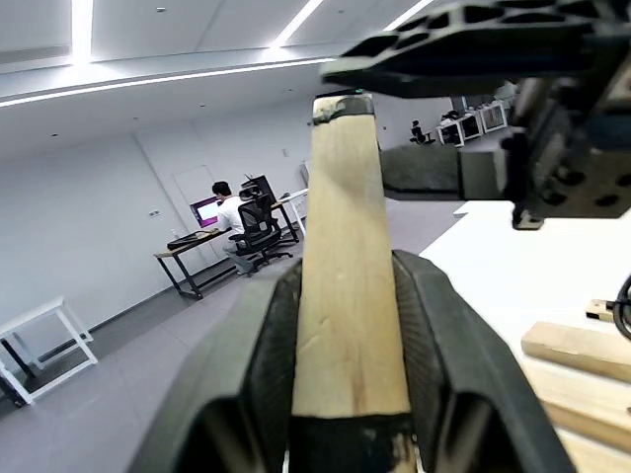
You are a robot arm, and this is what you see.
point [276, 377] range from camera - 6 centimetres
sensor-to-point [502, 342] distance - 6 centimetres
distance from camera to point [586, 423] - 23 centimetres
